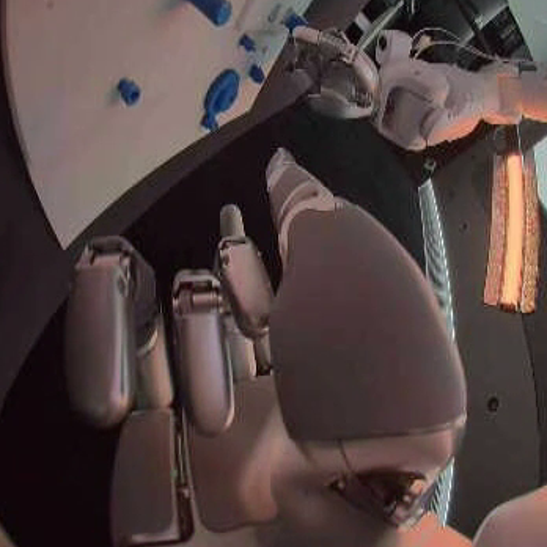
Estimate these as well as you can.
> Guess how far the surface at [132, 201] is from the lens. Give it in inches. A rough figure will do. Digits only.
11
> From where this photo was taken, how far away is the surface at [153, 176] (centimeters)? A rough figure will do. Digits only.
28
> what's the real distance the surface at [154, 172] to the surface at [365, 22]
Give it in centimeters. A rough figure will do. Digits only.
161
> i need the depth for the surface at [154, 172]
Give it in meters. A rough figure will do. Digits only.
0.27
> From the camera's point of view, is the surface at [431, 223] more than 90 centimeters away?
Yes.
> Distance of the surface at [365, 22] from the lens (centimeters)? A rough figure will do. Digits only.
94
